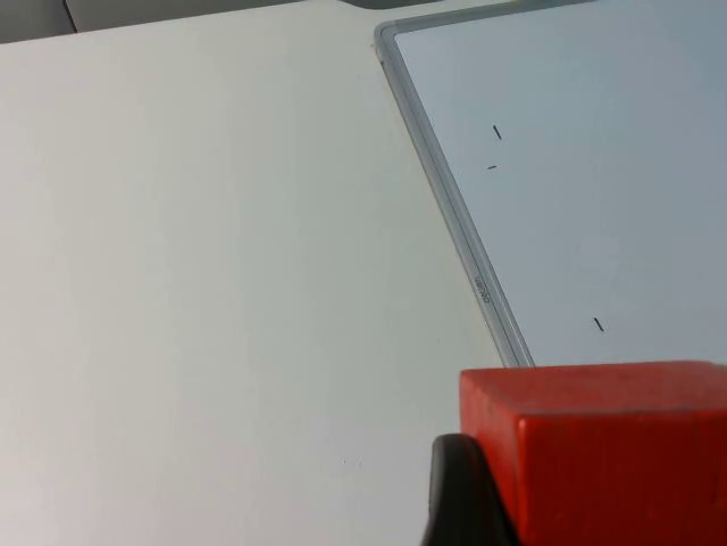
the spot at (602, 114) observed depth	23 inches
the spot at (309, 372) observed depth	18 inches
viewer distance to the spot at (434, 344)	19 inches
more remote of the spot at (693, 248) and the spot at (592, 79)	the spot at (592, 79)
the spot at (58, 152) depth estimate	22 inches
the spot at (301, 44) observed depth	25 inches
